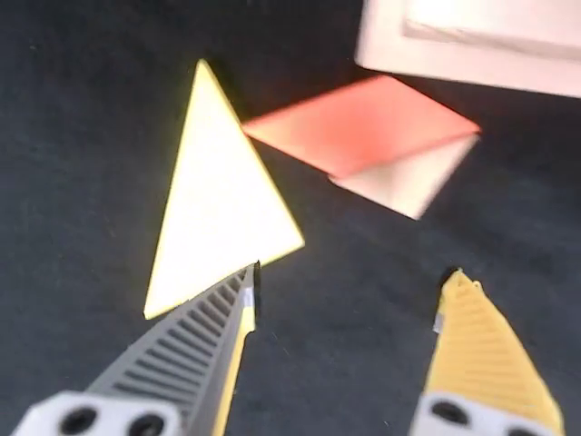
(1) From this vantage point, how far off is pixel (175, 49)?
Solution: Pixel (175, 49) sits about 13 centimeters away.
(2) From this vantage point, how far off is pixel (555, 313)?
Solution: Pixel (555, 313) sits about 18 centimeters away.
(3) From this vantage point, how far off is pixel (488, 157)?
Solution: Pixel (488, 157) sits about 15 centimeters away.
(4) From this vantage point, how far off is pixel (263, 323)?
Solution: Pixel (263, 323) sits about 18 centimeters away.
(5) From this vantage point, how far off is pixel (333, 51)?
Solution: Pixel (333, 51) sits about 13 centimeters away.
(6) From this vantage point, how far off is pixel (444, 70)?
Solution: Pixel (444, 70) sits about 13 centimeters away.
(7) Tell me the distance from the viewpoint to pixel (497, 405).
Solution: It's 8 centimeters away.
